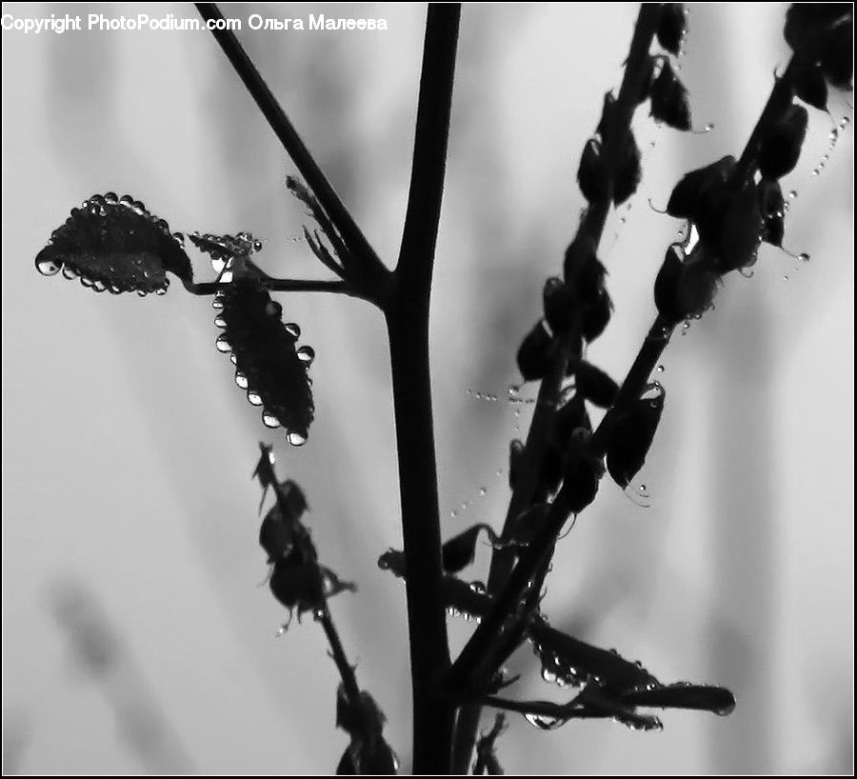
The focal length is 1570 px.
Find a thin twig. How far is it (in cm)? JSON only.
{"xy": [419, 398], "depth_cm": 8.8}
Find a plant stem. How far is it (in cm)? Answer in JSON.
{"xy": [344, 668], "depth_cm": 9.7}
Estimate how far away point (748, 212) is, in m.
0.077
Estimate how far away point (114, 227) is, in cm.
9.1
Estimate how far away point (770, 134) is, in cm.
7.7
